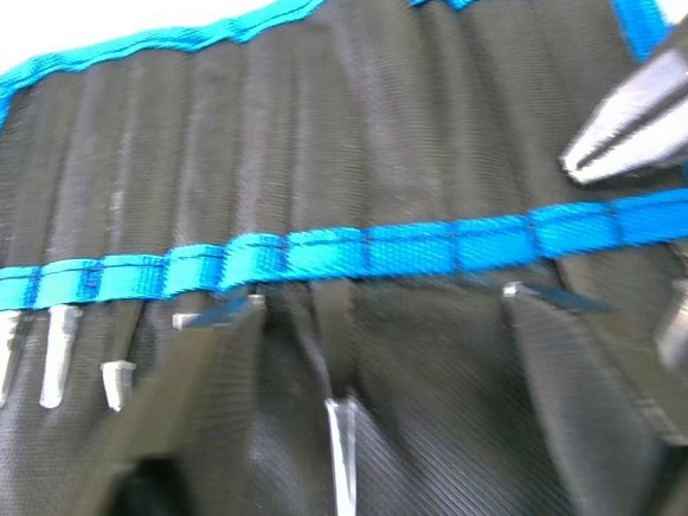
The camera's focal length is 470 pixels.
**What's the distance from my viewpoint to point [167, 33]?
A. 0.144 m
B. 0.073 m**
A

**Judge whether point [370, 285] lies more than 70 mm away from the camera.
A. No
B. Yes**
B

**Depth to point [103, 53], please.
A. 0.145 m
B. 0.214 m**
A

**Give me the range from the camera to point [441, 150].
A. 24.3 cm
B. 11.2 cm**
B

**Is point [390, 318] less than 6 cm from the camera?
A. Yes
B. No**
B

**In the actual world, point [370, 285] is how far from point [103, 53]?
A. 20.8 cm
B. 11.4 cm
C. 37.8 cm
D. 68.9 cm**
B

